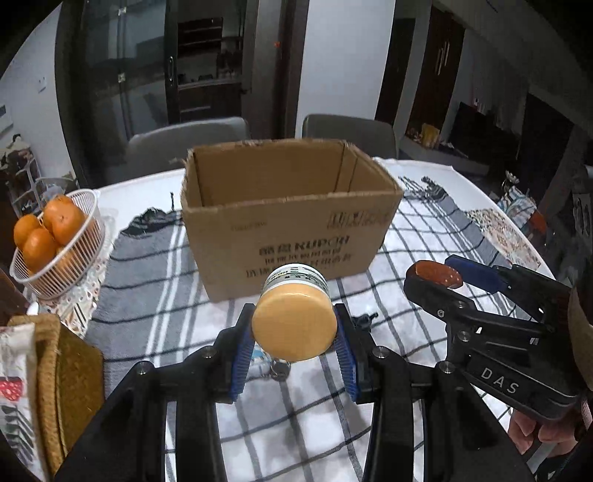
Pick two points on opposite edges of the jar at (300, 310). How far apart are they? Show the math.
Real size ~ 3.7 cm
Endpoints: (252, 323), (331, 303)
Apparent size = sqrt((331 - 252)**2 + (323 - 303)**2) = 81 px
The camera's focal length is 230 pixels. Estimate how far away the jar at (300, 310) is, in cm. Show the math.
Depth = focal length * real size / apparent size = 230 * 3.7 / 81 = 10.5 cm
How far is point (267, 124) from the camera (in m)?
1.443
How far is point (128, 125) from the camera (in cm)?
99.4
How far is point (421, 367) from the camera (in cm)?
7.0
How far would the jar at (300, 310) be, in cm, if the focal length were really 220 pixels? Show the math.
Depth = focal length * real size / apparent size = 220 * 3.7 / 81 = 10.0 cm
